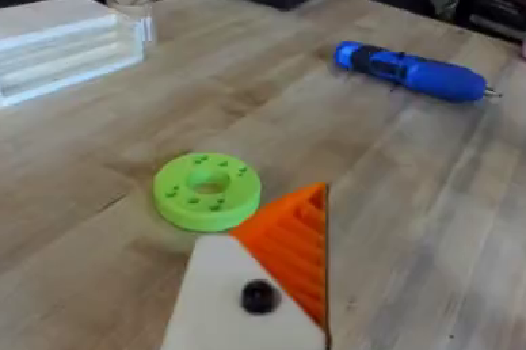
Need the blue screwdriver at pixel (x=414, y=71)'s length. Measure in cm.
25.0 cm

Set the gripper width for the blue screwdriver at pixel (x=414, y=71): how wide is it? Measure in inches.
1.7 in

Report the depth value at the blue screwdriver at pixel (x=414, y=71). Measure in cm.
66.0 cm

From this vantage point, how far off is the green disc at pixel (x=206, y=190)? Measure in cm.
43.8 cm

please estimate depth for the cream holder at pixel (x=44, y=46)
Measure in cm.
54.7 cm

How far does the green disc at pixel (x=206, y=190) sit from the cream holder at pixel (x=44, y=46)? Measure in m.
0.281 m

